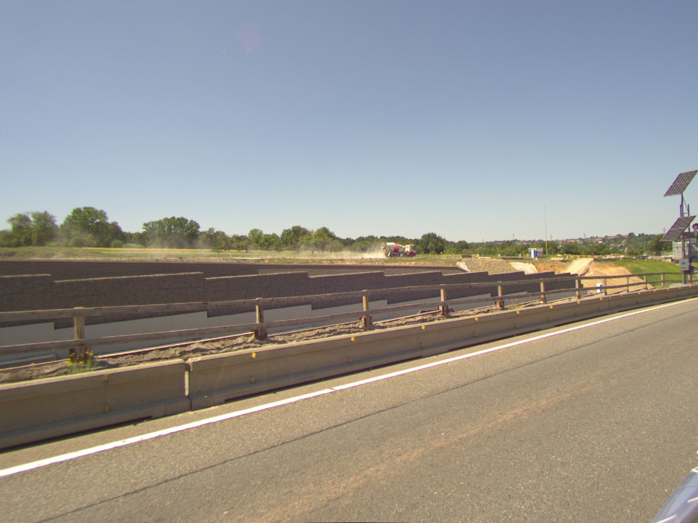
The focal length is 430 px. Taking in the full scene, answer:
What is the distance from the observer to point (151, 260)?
77.9 m

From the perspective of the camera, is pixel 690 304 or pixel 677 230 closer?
pixel 690 304

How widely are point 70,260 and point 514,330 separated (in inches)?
3076

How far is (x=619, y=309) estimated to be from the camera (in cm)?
1239

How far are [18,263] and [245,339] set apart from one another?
169 ft

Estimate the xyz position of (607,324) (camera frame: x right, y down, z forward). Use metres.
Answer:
(5.87, 1.37, 9.73)

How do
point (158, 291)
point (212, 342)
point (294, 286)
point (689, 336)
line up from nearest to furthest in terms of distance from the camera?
point (689, 336) < point (158, 291) < point (212, 342) < point (294, 286)

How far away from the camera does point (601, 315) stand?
11.5 metres

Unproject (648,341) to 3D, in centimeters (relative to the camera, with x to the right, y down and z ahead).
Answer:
(532, 138, 760)

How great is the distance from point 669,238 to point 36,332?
37.6 meters

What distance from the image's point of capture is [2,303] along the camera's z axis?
27155mm

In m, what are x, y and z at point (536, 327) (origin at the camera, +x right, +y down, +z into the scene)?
(4.03, 1.38, 9.25)

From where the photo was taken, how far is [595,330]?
8.80m

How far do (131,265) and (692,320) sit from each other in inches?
3155

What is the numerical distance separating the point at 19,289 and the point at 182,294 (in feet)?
32.8

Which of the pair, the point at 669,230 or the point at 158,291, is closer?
the point at 669,230

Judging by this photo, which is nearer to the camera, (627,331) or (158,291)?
(627,331)

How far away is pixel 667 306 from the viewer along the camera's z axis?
13508 millimetres

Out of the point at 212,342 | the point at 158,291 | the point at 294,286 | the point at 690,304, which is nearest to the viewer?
the point at 690,304

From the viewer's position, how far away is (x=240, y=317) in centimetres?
3660

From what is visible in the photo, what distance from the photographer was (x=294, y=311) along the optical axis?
3984cm

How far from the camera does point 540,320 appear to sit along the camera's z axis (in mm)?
9566

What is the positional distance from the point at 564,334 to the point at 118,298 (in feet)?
100
